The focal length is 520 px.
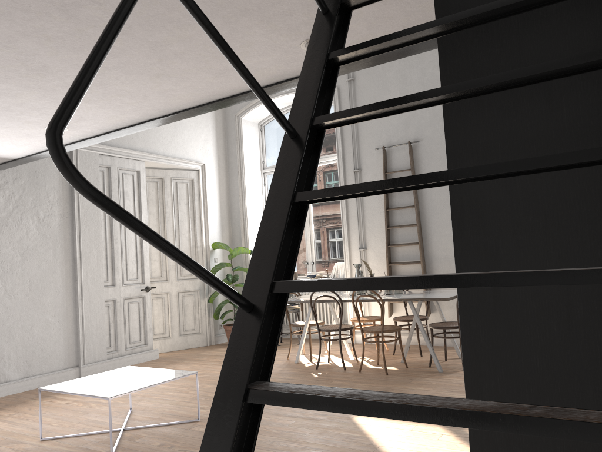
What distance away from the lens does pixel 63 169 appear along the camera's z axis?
82cm

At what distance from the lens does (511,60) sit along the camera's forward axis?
1.61m

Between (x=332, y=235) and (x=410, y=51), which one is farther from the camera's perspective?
(x=332, y=235)

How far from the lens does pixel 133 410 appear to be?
15.3 ft

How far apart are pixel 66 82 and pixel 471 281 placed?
3.16 meters

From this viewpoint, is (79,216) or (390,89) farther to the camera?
(390,89)

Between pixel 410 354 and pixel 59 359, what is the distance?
423 cm

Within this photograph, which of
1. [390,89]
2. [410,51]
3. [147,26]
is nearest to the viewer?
[147,26]

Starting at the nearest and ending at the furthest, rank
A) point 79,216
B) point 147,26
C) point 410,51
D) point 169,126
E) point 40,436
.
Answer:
point 147,26 → point 410,51 → point 40,436 → point 79,216 → point 169,126

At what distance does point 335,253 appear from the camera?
8426 mm

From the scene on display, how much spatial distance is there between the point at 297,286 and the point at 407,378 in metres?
4.42

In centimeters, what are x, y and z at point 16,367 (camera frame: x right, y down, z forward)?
(-312, 150, 573)

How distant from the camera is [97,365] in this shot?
6.54m

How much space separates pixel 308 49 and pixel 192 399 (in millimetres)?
4103

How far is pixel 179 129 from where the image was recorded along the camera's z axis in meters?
8.13

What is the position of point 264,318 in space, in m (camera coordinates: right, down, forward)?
(-0.08, 0.20, 1.20)

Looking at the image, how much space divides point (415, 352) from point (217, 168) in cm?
445

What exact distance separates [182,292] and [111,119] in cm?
437

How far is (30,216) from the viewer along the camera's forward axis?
19.7 feet

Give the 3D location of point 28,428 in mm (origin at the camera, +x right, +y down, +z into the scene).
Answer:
(-2250, 1635, 4305)

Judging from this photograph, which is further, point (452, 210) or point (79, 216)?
point (79, 216)

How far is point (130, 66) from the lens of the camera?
10.3ft

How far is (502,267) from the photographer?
161 centimetres
